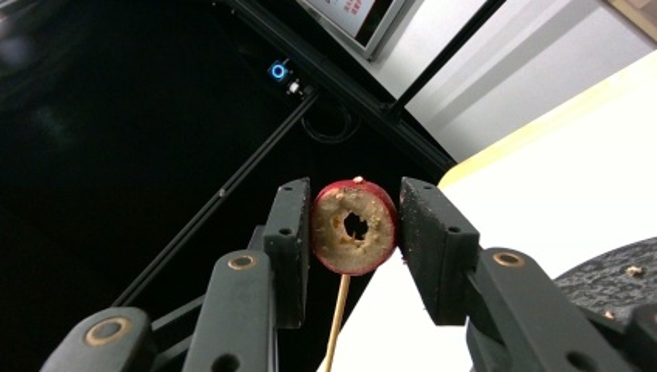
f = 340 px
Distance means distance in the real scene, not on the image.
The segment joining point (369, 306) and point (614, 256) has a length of 0.33 m.
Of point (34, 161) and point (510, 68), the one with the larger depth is point (510, 68).
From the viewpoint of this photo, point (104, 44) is 1.25 m away.
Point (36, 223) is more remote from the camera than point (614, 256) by 0.88 m.
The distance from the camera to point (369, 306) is 0.46 m.
